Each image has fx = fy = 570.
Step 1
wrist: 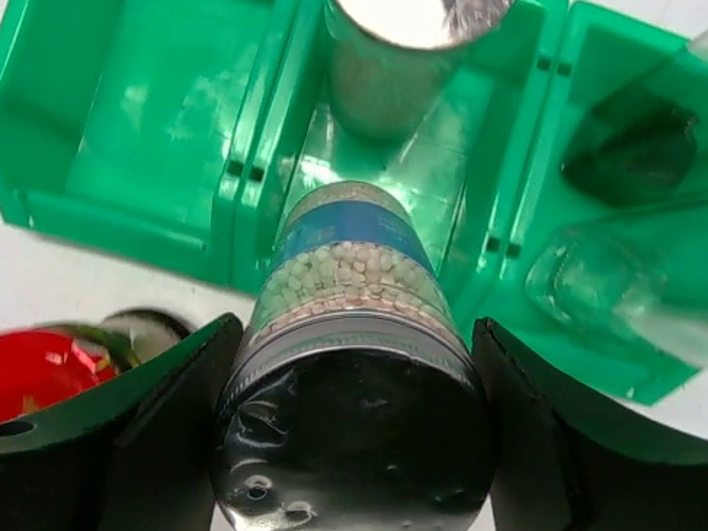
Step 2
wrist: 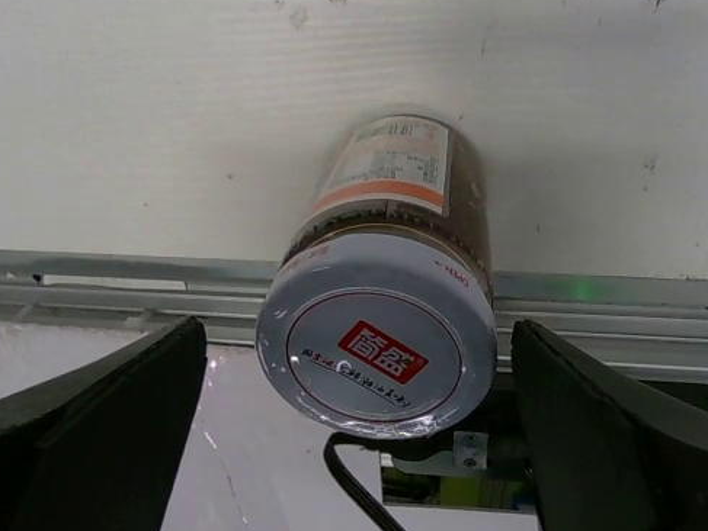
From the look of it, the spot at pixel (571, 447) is 10.2 centimeters from the camera.
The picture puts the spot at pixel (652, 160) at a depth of 19.6 centimeters.
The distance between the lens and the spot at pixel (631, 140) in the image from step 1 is 26.6 centimeters.
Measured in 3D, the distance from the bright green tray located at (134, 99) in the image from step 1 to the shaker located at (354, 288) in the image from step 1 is 26.7 centimeters.
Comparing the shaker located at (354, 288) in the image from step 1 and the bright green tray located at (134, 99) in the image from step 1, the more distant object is the bright green tray.
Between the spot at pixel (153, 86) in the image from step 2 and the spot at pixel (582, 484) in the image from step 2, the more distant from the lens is the spot at pixel (153, 86) in the image from step 2.
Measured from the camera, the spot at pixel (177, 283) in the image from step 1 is 33.3 centimeters away.
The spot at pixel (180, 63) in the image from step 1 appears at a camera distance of 33.4 centimeters.
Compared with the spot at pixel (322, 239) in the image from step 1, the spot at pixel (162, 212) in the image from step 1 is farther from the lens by 18.2 centimeters.
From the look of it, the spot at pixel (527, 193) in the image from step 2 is 21.1 centimeters from the camera.
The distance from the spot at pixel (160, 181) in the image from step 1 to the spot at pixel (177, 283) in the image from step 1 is 5.9 centimeters.
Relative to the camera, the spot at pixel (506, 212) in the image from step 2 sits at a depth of 21.7 centimeters.
